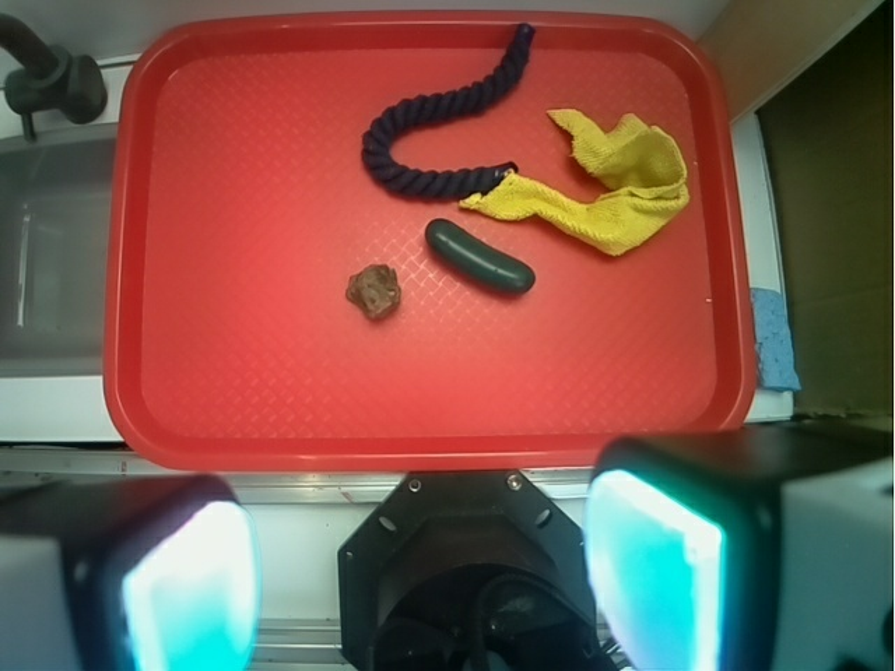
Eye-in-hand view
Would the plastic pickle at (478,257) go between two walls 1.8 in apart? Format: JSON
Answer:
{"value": true}
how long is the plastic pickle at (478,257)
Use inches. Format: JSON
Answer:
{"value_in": 2.8}
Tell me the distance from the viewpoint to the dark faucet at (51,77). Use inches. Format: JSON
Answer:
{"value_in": 10.8}
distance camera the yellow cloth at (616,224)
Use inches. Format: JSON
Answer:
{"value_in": 10.5}
